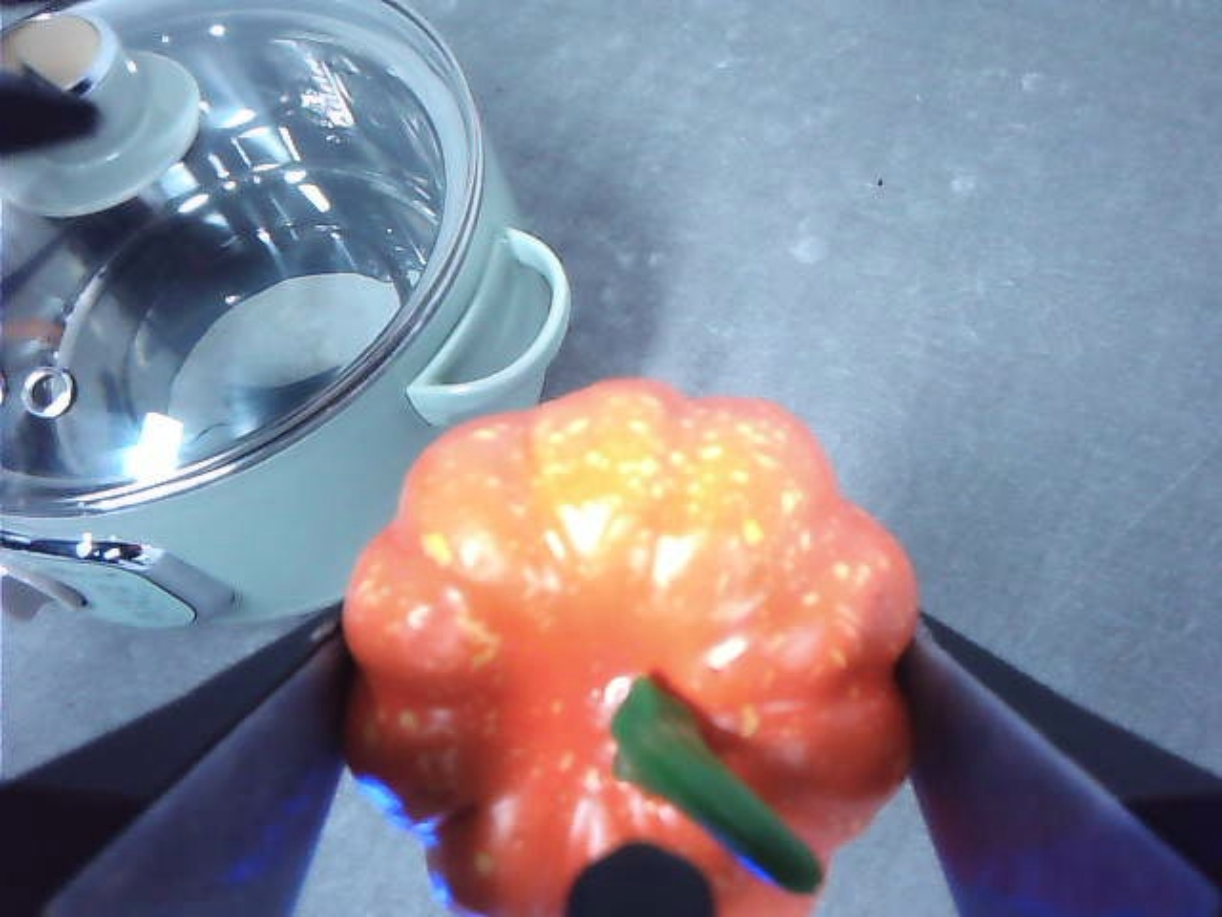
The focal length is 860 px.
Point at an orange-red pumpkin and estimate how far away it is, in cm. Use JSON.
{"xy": [631, 648], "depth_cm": 10.4}
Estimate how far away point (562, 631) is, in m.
0.104
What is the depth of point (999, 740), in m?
0.103
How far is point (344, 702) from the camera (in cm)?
12.4
